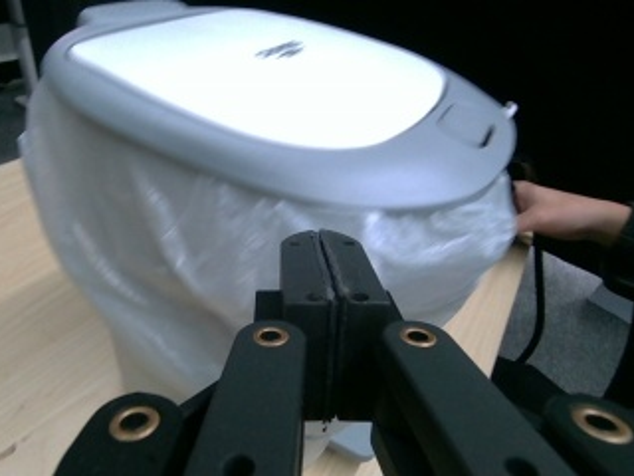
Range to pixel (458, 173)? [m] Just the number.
0.164
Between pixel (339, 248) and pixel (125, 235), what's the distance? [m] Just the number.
0.111
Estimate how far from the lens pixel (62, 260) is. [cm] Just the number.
19.7
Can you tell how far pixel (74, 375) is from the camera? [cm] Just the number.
32.0
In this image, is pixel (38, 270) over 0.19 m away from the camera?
Yes
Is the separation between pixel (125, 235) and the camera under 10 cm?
No
